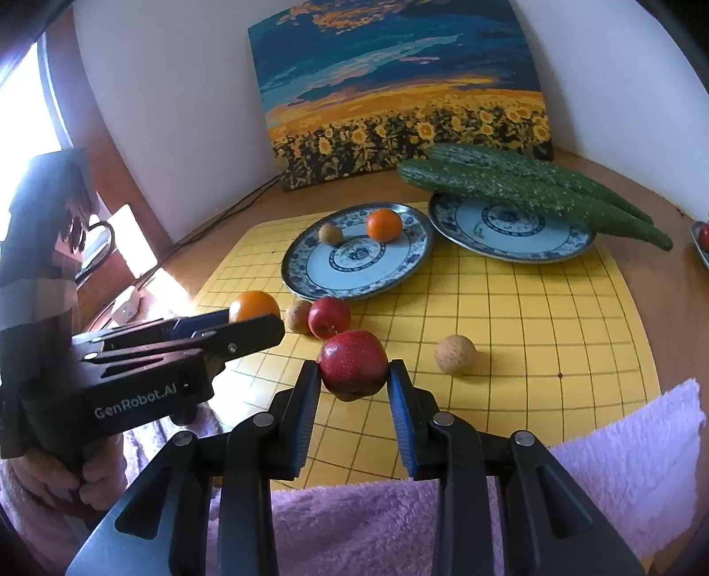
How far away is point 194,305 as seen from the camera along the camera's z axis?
0.976 feet

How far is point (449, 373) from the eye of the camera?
149 millimetres

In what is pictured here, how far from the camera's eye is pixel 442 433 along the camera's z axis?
71 millimetres

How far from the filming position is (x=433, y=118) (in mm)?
351

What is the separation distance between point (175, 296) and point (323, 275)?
0.251 m

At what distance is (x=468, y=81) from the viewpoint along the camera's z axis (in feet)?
0.986

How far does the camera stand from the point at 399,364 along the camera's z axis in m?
0.113

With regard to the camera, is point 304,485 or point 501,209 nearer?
point 304,485

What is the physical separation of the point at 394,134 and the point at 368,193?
0.125 meters

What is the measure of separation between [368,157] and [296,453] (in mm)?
443

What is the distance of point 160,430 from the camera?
0.165m

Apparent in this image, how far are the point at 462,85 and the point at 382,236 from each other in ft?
1.045

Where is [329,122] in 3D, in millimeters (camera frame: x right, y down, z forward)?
(-44, -299, 394)

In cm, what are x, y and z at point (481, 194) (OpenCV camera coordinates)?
(11.7, -9.6, 22.2)

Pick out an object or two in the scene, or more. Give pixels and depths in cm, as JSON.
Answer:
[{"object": "brownish round fruit", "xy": [330, 233], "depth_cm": 26.9}, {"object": "blue-and-white patterned plate", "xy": [310, 275], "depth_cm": 25.6}, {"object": "dull tan round fruit", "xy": [299, 316], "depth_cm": 19.9}, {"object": "smaller red apple", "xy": [329, 317], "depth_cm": 18.2}, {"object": "matching plate", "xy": [532, 248], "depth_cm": 19.6}, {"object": "sunflower-field painting", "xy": [399, 89], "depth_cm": 33.9}]

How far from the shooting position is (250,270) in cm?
30.8

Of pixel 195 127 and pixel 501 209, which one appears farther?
pixel 195 127
